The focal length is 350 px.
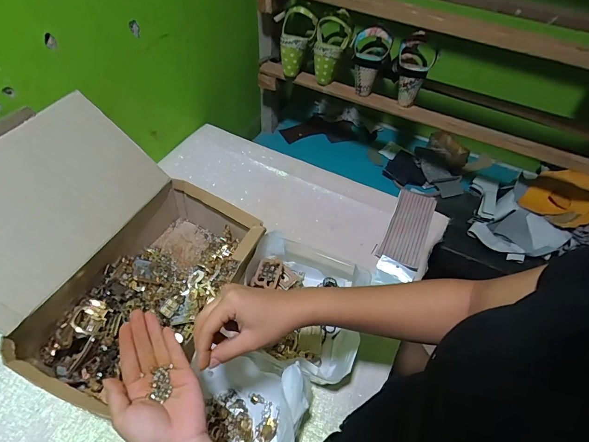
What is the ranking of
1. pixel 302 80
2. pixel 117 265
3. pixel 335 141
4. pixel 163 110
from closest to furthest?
1. pixel 117 265
2. pixel 163 110
3. pixel 302 80
4. pixel 335 141

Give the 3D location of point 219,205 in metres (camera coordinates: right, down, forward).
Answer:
(-0.127, -0.026, 0.598)

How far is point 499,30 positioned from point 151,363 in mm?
779

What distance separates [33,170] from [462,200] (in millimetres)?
968

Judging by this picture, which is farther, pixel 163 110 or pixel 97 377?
pixel 163 110

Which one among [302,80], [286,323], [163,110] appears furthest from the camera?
[302,80]

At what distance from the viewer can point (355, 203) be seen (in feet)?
2.46

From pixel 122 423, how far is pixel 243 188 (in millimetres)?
507

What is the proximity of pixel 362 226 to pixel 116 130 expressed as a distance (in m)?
0.48

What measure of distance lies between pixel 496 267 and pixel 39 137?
93.2 centimetres

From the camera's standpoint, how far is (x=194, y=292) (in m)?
0.54

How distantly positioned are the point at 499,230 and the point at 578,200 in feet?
0.68

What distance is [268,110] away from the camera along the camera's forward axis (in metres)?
1.09

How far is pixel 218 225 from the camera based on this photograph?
0.66 metres

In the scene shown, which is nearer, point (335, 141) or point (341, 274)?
point (341, 274)

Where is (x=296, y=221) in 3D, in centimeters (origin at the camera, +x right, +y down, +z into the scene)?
(0.4, 0.0, 71.7)

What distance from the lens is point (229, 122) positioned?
1029 mm

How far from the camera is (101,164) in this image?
0.56 metres

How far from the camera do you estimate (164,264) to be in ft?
2.07

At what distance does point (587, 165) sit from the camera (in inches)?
28.33

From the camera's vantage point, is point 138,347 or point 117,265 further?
point 117,265

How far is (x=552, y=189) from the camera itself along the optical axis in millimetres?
881

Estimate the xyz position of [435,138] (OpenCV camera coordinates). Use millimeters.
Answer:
(441, -258, 1088)
